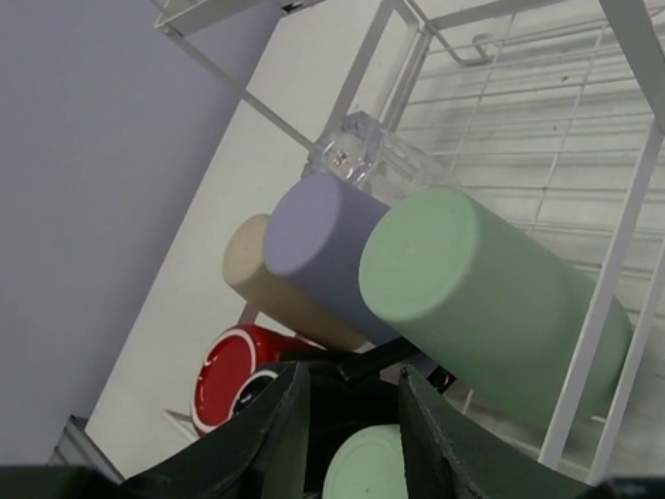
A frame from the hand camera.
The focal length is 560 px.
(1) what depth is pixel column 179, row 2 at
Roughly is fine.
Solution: 387 mm
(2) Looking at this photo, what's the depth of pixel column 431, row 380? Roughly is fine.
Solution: 326 mm
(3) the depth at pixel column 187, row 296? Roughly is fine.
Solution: 736 mm
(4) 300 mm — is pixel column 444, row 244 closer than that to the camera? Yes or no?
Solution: yes
